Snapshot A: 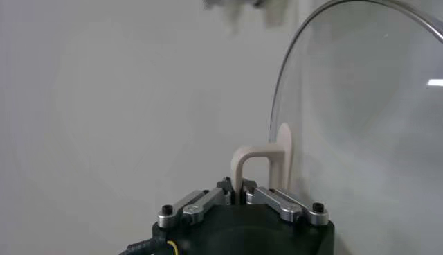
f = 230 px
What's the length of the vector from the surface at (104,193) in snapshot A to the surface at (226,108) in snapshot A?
~438 millimeters
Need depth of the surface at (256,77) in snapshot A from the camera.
~598 millimeters
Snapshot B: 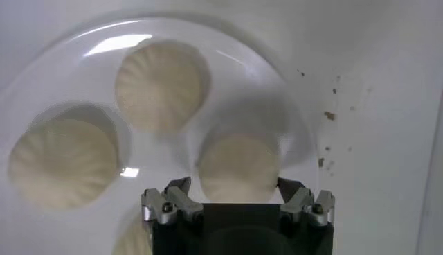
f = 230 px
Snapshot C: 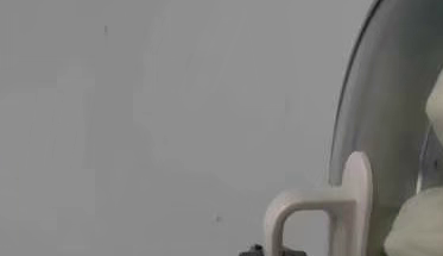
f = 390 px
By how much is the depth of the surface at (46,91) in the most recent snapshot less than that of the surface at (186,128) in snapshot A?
133 millimeters
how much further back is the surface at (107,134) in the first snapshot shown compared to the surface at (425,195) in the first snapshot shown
~392 millimeters
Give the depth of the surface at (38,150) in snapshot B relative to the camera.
~189 millimeters
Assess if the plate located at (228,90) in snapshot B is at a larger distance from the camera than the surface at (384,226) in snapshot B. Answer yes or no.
no
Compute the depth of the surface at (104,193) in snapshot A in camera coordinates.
~666 millimeters
